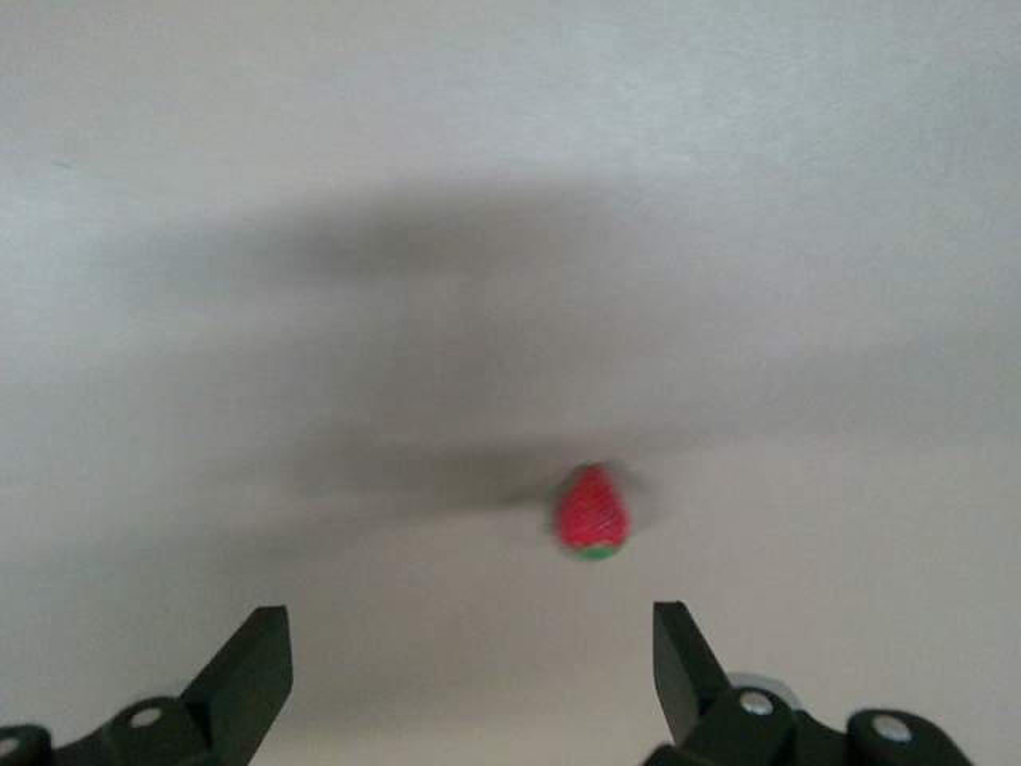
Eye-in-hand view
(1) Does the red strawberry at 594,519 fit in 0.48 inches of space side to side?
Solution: no
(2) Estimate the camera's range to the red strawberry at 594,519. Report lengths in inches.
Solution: Maybe 10 inches.
